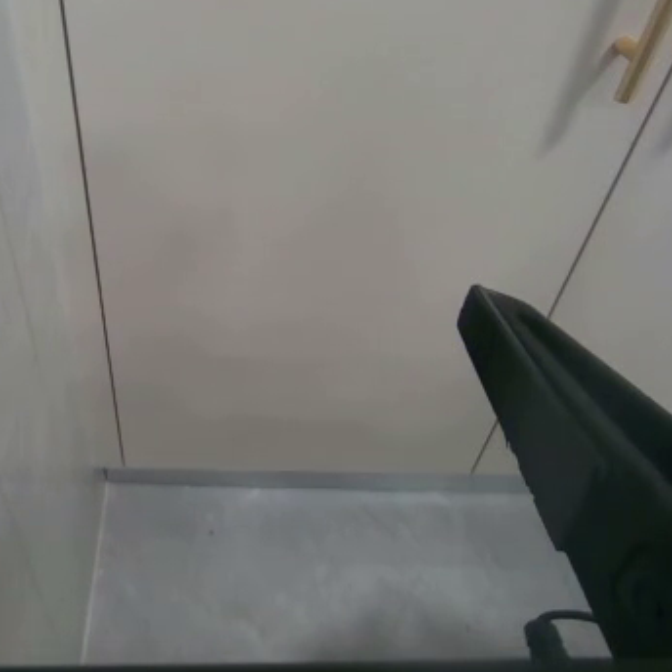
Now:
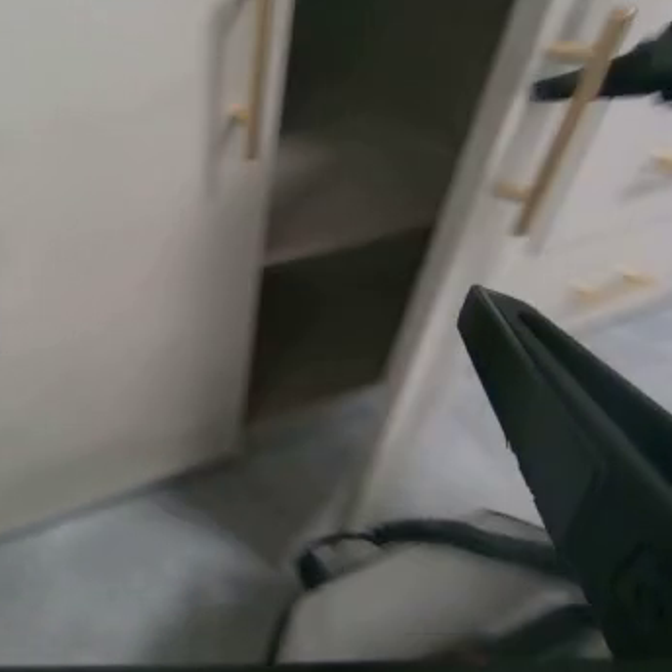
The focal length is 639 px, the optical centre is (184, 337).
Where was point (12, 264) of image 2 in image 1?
[307, 171]
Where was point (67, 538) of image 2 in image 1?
[256, 503]
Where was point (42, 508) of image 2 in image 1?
[245, 457]
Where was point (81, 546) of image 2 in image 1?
[268, 516]
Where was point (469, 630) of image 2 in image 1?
out of view
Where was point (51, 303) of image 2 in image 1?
[332, 228]
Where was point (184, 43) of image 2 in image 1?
out of view
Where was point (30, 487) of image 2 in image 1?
[242, 429]
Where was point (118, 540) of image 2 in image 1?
[307, 525]
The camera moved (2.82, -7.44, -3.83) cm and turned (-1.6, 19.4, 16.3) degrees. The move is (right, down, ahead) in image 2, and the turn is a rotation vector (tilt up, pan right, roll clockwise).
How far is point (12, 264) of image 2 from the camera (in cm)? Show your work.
Same point in image 1: (307, 171)
Lens distortion: small
With the camera's turn undone = (307, 171) rotated by (1.6, -19.4, -16.3) degrees = (36, 154)
Disparity in y = 154 − 264 = -110 px
Pixels from centre = 154 − 337 = -183 px
Depth = (focal length × move down − pixels from centre × move ahead) / disparity = (639 × (-7.44) − (-183) × (-3.83)) / (-110) = (-4754.16 − 700.89) / (-110) = -5455.05 / (-110) = 49.6 cm
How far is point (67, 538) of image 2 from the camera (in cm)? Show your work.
Same point in image 1: (256, 503)
Lens distortion: small
With the camera's turn undone = (256, 503) rotated by (1.6, -19.4, -16.3) degrees = (82, 489)
Disparity in y = 489 − 538 = -49 px
Pixels from centre = 489 − 337 = 152 px
Depth = (focal length × move down − pixels from centre × move ahead) / disparity = (639 × (-7.44) − 152 × (-3.83)) / (-49) = (-4754.16 − (-582.16)) / (-49) = -4172 / (-49) = 85.1 cm
